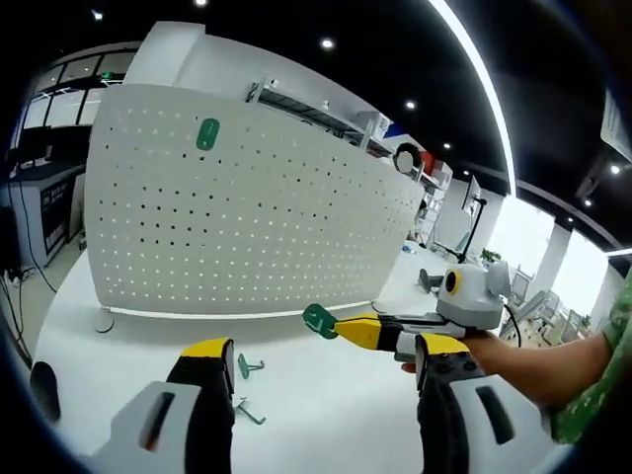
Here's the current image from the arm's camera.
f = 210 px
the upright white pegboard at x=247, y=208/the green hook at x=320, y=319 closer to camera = The green hook.
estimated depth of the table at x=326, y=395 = 27.0 centimeters.
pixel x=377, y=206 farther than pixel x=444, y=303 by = 24.6 centimeters.
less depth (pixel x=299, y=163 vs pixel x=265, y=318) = Pixel x=299, y=163.
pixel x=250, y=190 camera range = 28.9 centimeters.
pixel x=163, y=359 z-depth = 21.0 centimeters.
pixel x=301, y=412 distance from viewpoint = 22.8 centimeters.
